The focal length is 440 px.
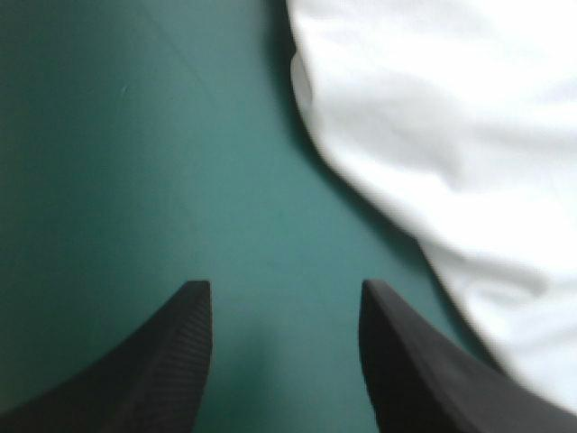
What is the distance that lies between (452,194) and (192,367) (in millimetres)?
176

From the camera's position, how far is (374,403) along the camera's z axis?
0.106 m

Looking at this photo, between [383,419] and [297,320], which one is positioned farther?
[297,320]

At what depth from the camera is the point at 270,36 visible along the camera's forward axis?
262mm

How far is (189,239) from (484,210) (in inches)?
5.96

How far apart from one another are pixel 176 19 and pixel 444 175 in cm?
17.1

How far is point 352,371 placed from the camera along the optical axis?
0.208 m

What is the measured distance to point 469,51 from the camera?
244 millimetres

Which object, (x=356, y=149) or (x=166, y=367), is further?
(x=356, y=149)

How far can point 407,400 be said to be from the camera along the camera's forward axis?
0.267ft

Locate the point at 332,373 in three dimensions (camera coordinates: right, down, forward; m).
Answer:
(0.022, 0.082, 0.205)

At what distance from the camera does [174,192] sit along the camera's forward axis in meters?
0.218

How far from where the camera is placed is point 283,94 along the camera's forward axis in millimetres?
251

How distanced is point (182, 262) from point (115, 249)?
0.030 m

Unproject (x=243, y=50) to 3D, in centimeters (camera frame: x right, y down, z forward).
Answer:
(-2.3, -8.2, 25.5)

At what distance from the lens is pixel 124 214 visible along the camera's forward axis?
209mm

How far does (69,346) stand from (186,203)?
7.8cm

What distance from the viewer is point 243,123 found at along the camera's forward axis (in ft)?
0.785

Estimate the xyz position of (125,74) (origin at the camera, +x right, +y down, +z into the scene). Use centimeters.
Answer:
(-8.3, -6.2, 23.3)

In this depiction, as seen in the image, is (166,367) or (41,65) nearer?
(166,367)

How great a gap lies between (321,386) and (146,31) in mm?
203
